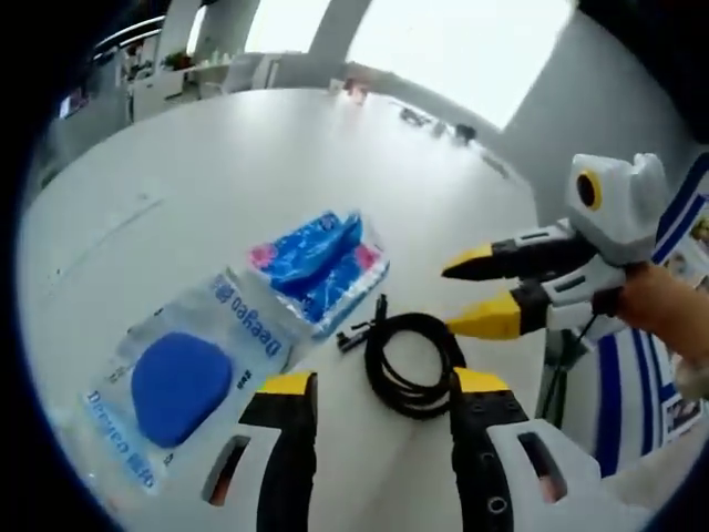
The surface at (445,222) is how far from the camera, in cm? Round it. roughly 40 cm
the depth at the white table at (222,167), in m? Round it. roughly 0.29 m
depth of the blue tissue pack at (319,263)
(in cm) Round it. roughly 22 cm
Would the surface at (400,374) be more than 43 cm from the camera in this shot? no
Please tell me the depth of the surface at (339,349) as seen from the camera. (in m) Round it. roughly 0.20 m
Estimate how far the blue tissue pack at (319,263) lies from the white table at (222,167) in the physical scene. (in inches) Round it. roughly 10 in
